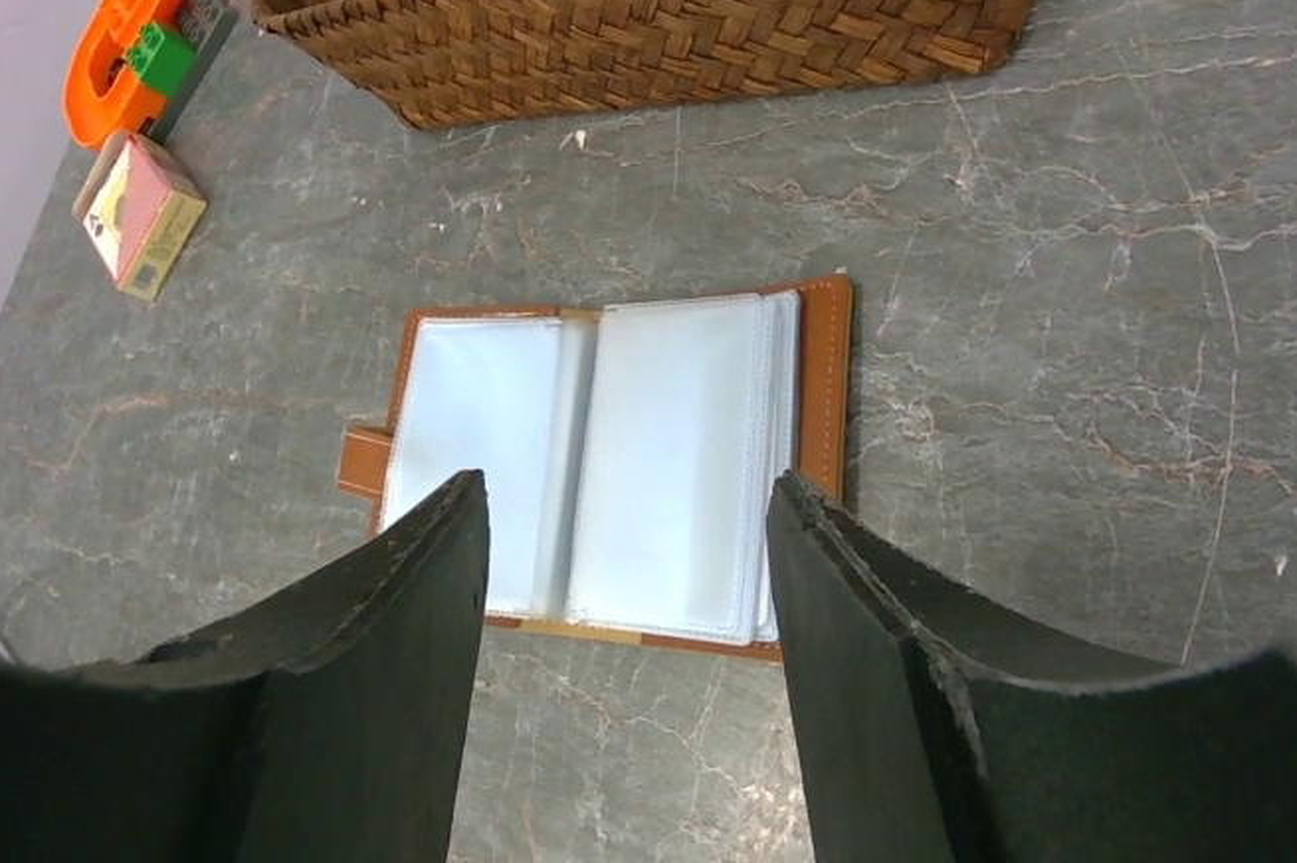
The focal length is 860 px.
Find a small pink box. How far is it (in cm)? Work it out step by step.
Position in the image: (139, 210)
Edge pixels: (106, 274), (172, 159)
Apparent size = √((172 − 106)² + (274 − 159)²) = 133 px
Actual size ≈ 7.4 cm
Depth = focal length × actual size ÷ apparent size = 860 × 7.4 ÷ 133 = 47.8 cm
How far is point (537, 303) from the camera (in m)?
0.305
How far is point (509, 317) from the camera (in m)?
0.287
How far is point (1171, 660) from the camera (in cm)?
17.5
